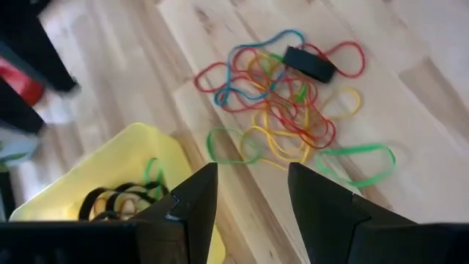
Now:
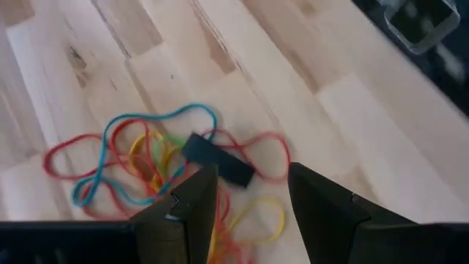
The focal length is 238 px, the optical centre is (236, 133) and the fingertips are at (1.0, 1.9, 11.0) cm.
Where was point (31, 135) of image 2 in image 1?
[184, 69]
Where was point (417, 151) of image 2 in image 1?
out of view
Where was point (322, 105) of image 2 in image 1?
[394, 10]
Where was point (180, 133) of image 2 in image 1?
[279, 51]
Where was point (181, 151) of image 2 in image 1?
[282, 59]
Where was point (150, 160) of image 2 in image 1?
[260, 72]
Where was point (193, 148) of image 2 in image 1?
[290, 56]
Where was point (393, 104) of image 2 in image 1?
out of view
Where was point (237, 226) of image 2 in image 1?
[324, 108]
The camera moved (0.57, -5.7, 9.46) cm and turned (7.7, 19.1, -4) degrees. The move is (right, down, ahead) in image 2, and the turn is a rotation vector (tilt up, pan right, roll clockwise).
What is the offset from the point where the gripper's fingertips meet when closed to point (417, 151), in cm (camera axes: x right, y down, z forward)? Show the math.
Same point in image 1: out of view, so can't triangulate
Depth by eye: about 19.0 cm
Right of the camera: about 14.7 cm
Down from the camera: about 1.4 cm
Offset = (right, down, depth) - fingertips = (14.7, 1.4, 19.0) - (1.0, 1.9, 11.0) = (13.7, -0.5, 8.0) cm
Between the fingers? no
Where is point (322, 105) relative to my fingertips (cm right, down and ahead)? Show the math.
Same point in image 1: (394, 10)
Lens distortion: small
Without the rotation = (394, 10) rotated by (-7.7, -19.1, 4) degrees = (298, 69)
Parallax in y = 69 - 105 = -36 px
Pixels from centre = 69 - 133 = -64 px
Depth = (focal length * move down - pixels from centre * move ahead) / parallax = (238 * (-5.7) - (-64) * 9.46) / (-36) = (-1356.6 - (-605.44)) / (-36) = -751.16 / (-36) = 20.9 cm
Right of the camera = (x - centre x) * depth / focal length = (322 - 236) * 20.9 / 238 = 7.6 cm
Down from the camera = (y - centre y) * depth / focal length = (105 - 133) * 20.9 / 238 = -2.5 cm
Offset = (right, down, depth) - fingertips = (7.6, -2.5, 20.9) - (1.0, 1.9, 11.0) = (6.6, -4.4, 9.9) cm
Between the fingers? no
